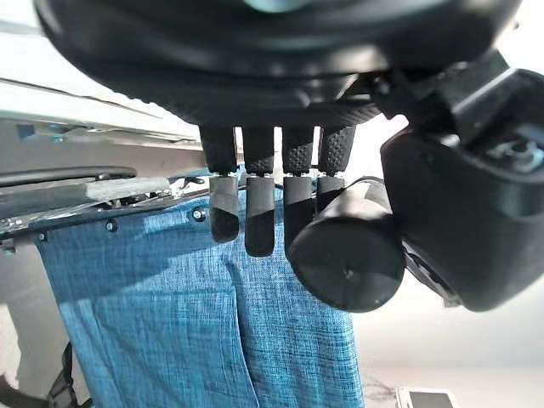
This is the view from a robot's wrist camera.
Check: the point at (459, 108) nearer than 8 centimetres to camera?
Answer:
Yes.
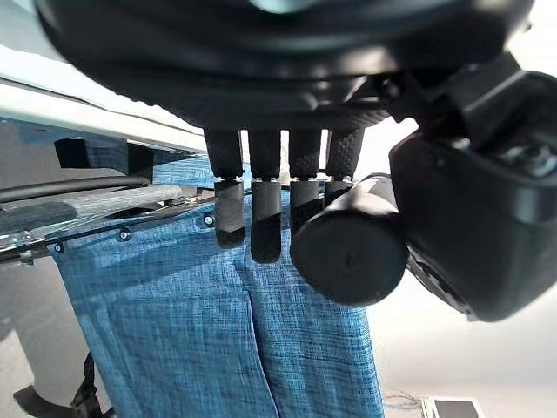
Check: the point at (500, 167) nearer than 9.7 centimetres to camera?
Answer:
Yes.
